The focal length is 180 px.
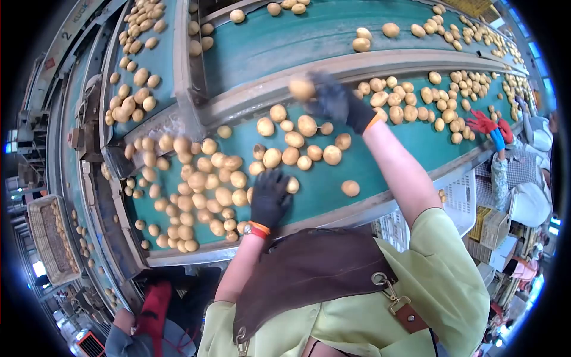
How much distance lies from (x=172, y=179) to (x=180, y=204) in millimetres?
121

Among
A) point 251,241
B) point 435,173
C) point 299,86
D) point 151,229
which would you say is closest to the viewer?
point 299,86

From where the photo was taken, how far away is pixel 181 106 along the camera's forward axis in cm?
41.9

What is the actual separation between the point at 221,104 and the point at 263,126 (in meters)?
0.146

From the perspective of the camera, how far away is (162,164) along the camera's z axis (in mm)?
607

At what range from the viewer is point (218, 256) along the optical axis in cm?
57.9

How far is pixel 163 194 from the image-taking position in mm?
639

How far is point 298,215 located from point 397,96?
54.3 cm

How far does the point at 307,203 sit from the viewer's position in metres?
0.617

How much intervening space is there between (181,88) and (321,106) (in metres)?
0.376

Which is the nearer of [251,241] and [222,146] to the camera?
[251,241]

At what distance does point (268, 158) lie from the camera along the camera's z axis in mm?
546

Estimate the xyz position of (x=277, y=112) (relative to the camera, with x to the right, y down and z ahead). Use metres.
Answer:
(-0.024, -0.185, 0.537)

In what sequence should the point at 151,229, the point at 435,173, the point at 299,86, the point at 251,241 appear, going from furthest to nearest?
the point at 151,229, the point at 435,173, the point at 251,241, the point at 299,86

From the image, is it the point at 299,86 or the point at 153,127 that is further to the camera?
the point at 153,127

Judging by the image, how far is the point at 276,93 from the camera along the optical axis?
1.642ft

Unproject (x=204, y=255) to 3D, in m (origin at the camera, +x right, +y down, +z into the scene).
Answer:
(-0.302, 0.303, 0.584)

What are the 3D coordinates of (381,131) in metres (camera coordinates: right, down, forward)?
(0.199, -0.087, 0.338)

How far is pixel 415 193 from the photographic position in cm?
30.4

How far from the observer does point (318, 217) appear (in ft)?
1.914

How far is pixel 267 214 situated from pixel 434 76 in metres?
0.813

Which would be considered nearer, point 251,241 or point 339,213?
point 251,241

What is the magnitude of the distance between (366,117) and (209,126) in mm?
471
